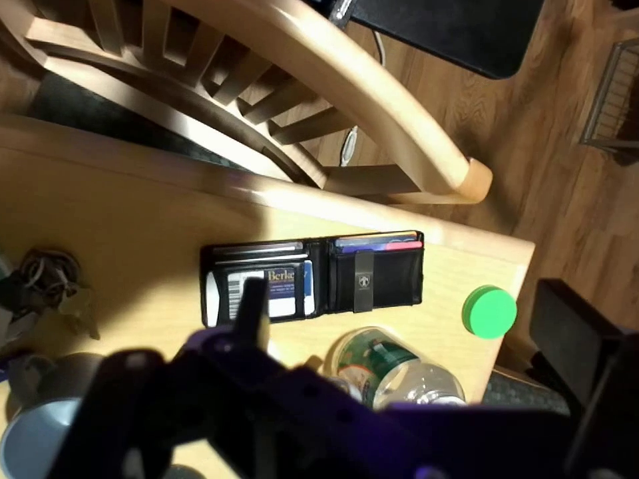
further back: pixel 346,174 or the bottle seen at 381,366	pixel 346,174
